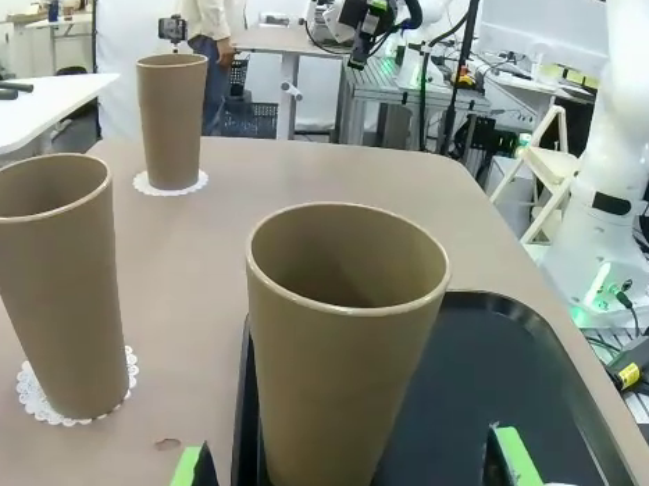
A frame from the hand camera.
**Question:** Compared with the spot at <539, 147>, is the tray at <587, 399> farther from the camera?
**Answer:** No.

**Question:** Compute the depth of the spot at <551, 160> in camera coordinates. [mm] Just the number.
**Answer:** 1682

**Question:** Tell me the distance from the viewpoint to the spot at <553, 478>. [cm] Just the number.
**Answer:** 28.1

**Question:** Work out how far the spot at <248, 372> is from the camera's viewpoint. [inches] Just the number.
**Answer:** 13.7

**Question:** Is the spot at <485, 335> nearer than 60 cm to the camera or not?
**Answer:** Yes.

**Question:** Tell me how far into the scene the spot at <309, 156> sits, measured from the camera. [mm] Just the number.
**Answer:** 765

